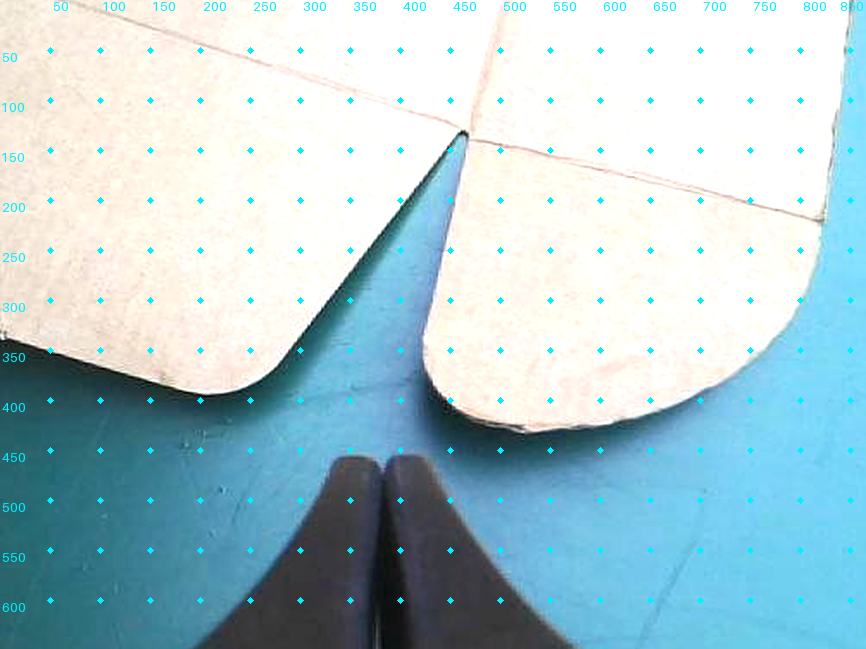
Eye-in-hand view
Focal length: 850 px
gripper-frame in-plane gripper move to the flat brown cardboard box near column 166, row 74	6 cm to the left, 5 cm up
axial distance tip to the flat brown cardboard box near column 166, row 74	15 cm
